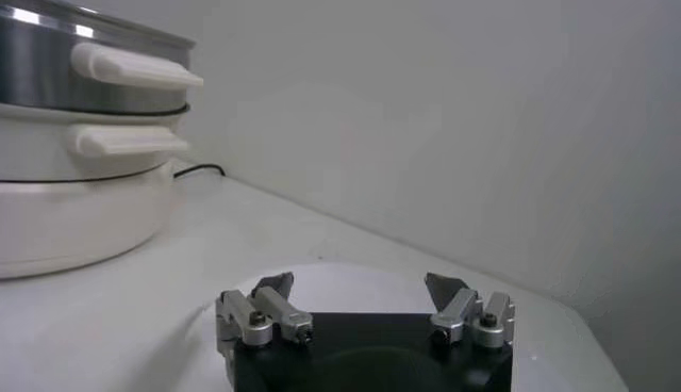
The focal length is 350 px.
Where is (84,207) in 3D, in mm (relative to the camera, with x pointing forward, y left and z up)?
(295, 222, -8)

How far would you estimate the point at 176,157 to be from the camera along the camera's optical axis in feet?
2.30

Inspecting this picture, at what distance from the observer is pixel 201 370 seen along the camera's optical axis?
23.8 centimetres

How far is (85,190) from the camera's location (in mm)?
291

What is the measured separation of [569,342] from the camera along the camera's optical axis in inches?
16.88

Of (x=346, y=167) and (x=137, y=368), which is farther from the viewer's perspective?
(x=346, y=167)

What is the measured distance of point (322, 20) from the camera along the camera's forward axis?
55.5 cm

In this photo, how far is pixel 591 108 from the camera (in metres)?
0.46

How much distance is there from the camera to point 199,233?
446 millimetres

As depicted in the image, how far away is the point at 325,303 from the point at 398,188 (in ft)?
0.88

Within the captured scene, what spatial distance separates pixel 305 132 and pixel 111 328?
0.41m

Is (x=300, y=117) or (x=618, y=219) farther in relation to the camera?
(x=300, y=117)

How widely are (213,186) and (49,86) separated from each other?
0.37 meters

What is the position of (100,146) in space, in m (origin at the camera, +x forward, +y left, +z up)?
(0.259, 0.183, 0.038)

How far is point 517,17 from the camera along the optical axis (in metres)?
0.47

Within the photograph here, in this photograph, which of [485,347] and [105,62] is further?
[105,62]

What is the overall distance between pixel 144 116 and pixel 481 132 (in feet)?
1.42

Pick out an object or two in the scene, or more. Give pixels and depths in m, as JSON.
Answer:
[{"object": "steamer", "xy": [86, 108], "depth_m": 0.265}]
